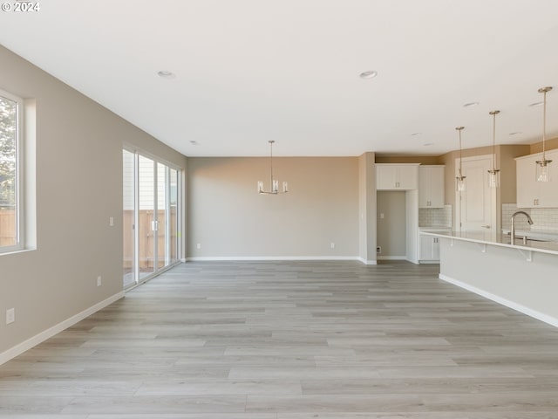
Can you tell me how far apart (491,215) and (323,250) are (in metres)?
3.75

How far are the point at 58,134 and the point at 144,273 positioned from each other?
9.76ft

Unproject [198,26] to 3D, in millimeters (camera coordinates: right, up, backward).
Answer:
(-616, 1396, -2119)

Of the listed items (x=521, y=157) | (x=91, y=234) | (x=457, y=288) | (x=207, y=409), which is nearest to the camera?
(x=207, y=409)

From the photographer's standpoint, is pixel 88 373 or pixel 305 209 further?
pixel 305 209

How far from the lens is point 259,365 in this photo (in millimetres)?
2355

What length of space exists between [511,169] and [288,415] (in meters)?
6.74

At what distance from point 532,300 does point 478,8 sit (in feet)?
11.2

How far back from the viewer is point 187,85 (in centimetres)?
312

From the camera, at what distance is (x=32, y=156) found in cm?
271

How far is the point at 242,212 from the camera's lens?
7.30 meters

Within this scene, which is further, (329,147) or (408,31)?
(329,147)

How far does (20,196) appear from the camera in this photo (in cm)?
266

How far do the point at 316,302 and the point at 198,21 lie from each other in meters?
3.52

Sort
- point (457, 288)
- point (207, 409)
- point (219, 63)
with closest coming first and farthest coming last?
point (207, 409)
point (219, 63)
point (457, 288)

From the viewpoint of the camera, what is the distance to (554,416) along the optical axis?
5.76 feet

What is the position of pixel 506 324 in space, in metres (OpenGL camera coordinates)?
(2.61, -1.31, -3.17)

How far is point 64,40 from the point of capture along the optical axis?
229 centimetres

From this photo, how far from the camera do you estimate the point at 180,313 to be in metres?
3.56

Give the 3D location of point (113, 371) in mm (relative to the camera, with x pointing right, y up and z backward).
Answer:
(-1355, -1326, -2273)

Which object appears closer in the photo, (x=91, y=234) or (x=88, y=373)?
(x=88, y=373)

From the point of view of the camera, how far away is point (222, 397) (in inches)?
77.2

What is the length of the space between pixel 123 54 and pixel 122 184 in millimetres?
2265
